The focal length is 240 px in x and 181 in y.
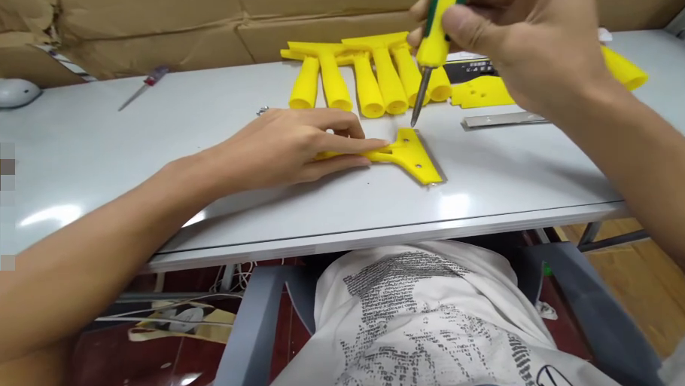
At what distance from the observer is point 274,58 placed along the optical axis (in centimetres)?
41.4

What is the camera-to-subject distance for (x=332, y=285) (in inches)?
16.31

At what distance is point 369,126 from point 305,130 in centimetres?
13.0

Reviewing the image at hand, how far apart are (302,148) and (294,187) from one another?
0.259ft

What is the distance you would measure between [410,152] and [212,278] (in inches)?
46.73

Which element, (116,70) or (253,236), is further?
(116,70)

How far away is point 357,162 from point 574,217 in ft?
0.705

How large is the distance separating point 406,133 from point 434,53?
0.100 m

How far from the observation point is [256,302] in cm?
39.4

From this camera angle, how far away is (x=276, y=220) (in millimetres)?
247

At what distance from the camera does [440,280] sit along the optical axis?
0.320m

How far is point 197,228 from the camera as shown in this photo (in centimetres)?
25.9

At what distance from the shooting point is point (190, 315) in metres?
0.878

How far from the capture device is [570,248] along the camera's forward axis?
0.327 metres

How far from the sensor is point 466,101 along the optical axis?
272 mm

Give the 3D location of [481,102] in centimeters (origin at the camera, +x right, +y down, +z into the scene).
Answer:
(16.7, -14.4, 26.7)

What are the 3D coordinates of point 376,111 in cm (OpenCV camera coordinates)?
(4.3, -12.8, 28.7)

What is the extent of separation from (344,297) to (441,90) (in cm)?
42.9

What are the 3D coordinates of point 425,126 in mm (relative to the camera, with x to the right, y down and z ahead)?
(97, -102, 269)
